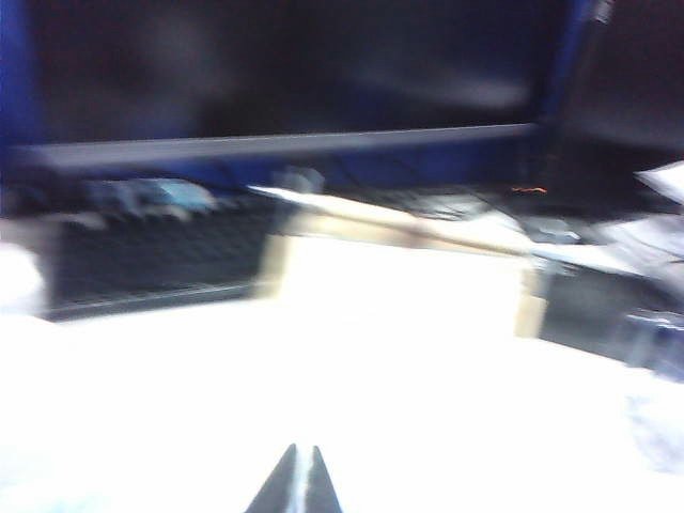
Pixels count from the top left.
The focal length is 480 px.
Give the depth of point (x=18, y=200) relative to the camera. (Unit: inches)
20.6
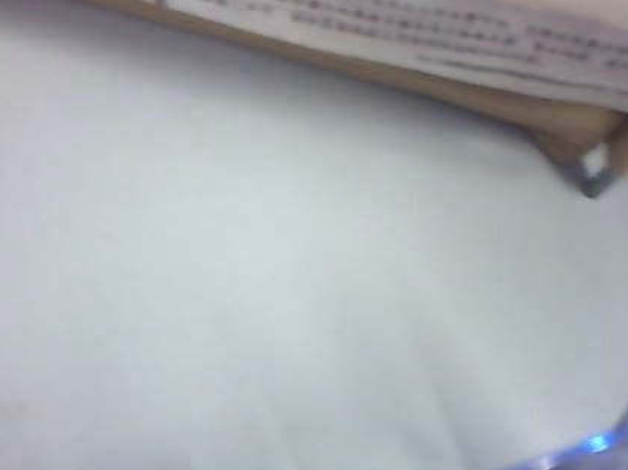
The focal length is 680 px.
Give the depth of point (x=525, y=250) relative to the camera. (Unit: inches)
7.1
